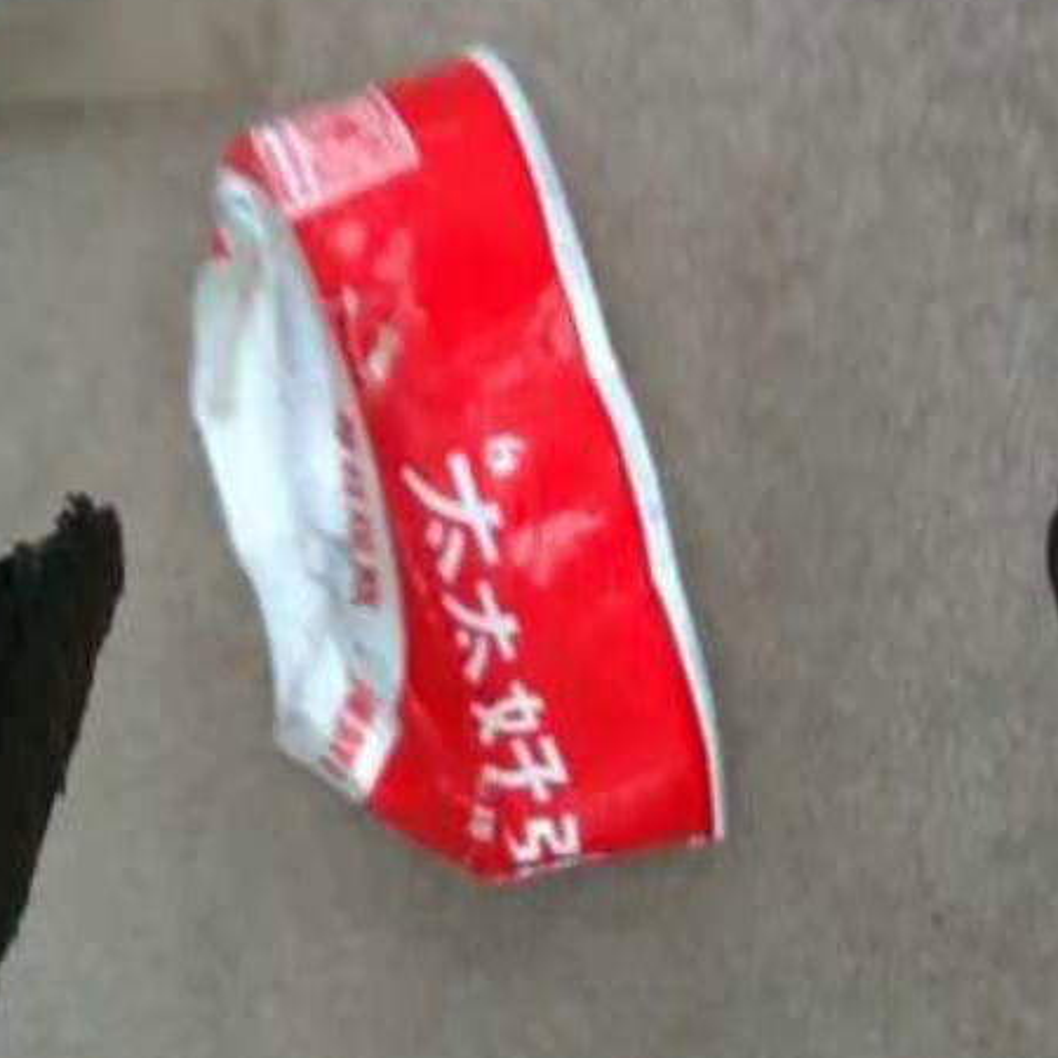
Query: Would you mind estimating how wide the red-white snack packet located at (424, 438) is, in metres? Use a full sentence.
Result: The width across the red-white snack packet located at (424, 438) works out to 0.104 m.
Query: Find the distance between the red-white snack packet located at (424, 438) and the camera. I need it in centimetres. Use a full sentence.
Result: Measured from the camera, the red-white snack packet located at (424, 438) is 27.2 cm away.
